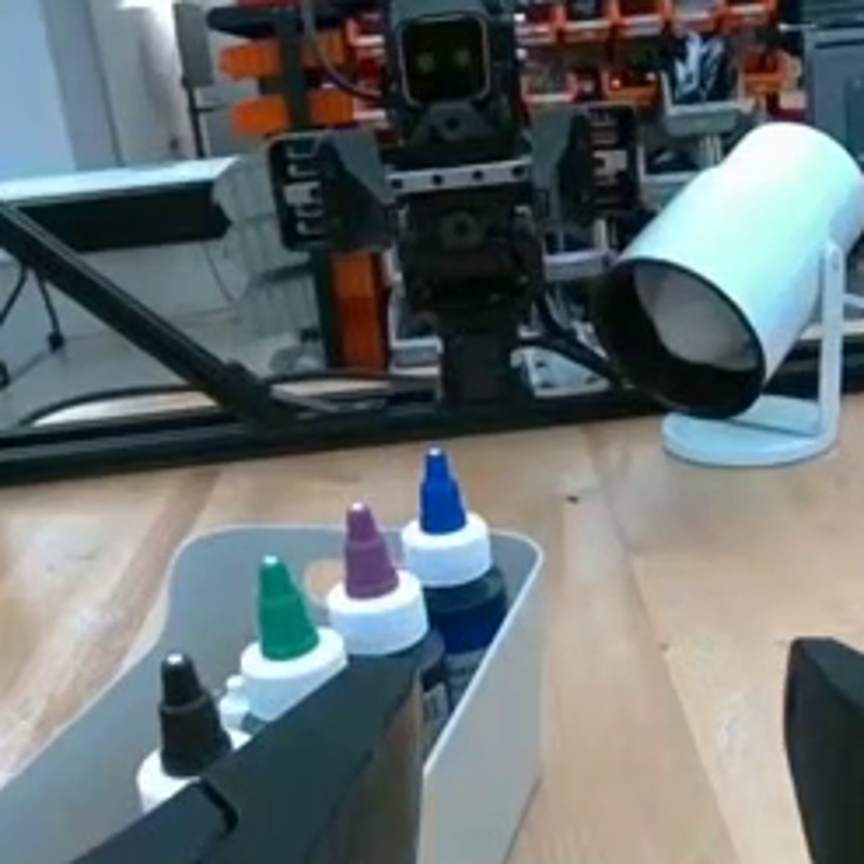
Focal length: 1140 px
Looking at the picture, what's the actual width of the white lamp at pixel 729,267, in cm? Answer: 11.9 centimetres.
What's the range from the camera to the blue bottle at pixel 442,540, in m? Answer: 0.329 metres.
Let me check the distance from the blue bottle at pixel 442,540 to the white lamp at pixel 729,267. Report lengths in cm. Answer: 27.8 centimetres.
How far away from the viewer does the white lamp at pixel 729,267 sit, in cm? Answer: 54.5 centimetres.
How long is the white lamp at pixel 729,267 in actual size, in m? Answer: 0.177 metres.
